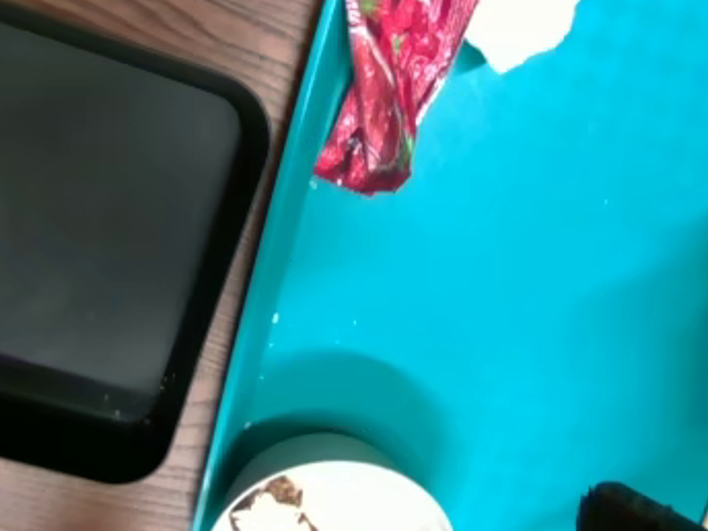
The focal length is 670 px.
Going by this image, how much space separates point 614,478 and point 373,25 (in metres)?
0.277

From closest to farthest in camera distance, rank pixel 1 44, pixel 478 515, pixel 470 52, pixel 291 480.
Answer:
pixel 1 44, pixel 470 52, pixel 291 480, pixel 478 515

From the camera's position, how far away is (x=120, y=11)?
0.889 feet

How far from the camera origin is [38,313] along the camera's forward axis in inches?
11.74

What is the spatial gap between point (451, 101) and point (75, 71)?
0.165 m

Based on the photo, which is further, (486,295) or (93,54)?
(486,295)

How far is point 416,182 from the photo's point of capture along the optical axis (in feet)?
1.036

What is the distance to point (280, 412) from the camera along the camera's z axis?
13.27 inches

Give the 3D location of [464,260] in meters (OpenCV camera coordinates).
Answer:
(0.052, -0.002, 0.332)

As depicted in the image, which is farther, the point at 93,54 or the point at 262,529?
the point at 262,529

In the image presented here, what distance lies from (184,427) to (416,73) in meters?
0.203

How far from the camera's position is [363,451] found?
33.3 centimetres

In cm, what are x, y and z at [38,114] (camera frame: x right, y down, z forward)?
(-13.6, -6.6, 27.3)

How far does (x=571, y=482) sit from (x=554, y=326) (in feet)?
0.312

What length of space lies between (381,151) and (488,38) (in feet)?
0.199

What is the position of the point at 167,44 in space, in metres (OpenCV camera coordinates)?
(-0.080, -0.095, 0.279)

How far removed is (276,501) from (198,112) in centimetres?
18.8

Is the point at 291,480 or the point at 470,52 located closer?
the point at 470,52

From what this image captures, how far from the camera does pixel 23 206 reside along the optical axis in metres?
0.283

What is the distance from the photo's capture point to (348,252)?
31.9 cm

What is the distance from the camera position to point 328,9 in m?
0.277

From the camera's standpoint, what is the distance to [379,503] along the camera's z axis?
13.56 inches

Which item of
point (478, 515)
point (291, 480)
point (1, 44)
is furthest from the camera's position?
point (478, 515)
